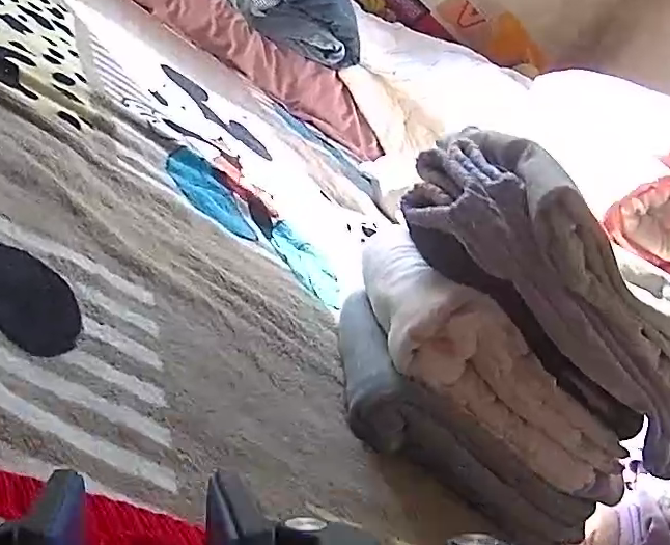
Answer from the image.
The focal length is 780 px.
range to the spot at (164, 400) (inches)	13
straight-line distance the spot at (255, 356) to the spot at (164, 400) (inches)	4
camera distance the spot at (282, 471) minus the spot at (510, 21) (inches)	-59
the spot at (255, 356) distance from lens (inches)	16
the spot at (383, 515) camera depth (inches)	16
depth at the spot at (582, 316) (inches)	18
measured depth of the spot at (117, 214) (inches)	17
